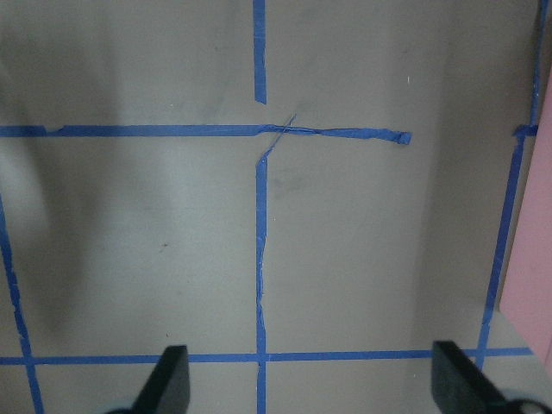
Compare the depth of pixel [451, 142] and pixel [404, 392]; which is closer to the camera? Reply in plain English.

Pixel [451, 142] and pixel [404, 392] differ in depth, and the closer of them is pixel [451, 142].

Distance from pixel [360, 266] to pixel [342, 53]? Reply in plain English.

Between pixel [342, 53] and pixel [360, 266], the distance is 0.200 meters.

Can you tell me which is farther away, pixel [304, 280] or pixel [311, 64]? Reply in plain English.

Between pixel [311, 64] and pixel [304, 280], the one that lies farther from the camera is pixel [304, 280].

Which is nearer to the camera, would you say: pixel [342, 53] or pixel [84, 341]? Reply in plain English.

Looking at pixel [342, 53] and pixel [84, 341], the camera sits closer to pixel [342, 53].

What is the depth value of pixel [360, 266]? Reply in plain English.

Measured from the camera, pixel [360, 266] is 0.400 meters away.

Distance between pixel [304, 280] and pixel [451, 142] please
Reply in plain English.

The actual distance between pixel [304, 280] and pixel [451, 142] is close to 0.192 meters.

